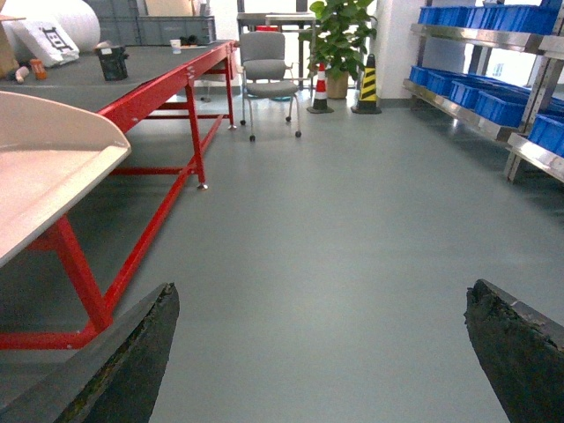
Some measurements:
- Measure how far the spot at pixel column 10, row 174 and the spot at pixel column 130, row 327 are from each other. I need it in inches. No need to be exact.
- About 13 in apart.
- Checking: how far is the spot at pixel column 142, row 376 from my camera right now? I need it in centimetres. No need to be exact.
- The spot at pixel column 142, row 376 sits about 8 cm away.
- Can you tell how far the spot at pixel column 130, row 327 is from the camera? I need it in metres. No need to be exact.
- Close to 0.08 m.
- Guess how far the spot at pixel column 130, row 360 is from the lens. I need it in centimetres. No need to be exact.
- Approximately 7 cm.
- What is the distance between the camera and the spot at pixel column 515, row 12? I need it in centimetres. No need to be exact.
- Estimated at 225 cm.
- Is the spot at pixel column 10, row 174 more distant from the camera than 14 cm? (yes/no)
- yes
